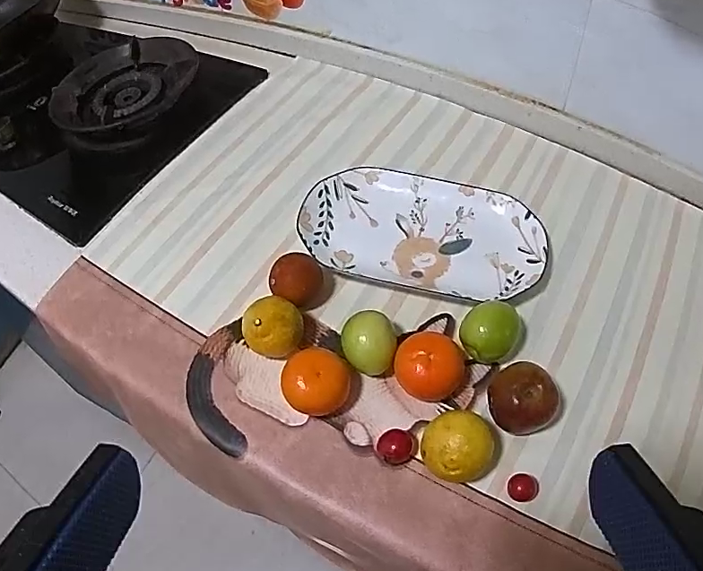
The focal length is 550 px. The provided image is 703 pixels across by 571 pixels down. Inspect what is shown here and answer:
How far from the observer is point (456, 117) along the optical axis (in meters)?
0.734

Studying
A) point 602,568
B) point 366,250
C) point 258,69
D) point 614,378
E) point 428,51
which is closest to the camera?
point 602,568

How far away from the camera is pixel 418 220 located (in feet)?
2.033

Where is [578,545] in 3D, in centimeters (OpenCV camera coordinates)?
(20.0, 23.0, 41.8)

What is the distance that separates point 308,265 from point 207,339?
0.130 m

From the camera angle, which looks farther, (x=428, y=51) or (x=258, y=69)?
(x=258, y=69)

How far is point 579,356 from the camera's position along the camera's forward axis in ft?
1.718

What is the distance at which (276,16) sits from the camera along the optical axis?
0.807 metres

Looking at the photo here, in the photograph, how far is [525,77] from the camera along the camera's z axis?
0.667 metres

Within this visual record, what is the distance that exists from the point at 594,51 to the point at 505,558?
22.34 inches

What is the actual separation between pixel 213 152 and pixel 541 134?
17.60 inches

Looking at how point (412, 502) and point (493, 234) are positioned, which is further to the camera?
point (493, 234)

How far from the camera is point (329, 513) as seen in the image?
454mm

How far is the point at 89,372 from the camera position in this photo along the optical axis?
0.589 meters

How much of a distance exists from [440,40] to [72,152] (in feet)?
1.821

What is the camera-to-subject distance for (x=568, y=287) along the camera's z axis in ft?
1.877

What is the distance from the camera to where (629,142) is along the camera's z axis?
64.2 centimetres

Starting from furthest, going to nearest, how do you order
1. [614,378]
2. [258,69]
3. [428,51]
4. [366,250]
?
[258,69], [428,51], [366,250], [614,378]

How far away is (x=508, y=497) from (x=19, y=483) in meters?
1.313

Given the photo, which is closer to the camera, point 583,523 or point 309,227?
point 583,523

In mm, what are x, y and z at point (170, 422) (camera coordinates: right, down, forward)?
(-184, 139, 527)

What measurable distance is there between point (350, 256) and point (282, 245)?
8.2 centimetres

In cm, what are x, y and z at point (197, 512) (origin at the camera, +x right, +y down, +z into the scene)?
(-36.1, 52.9, 117.5)
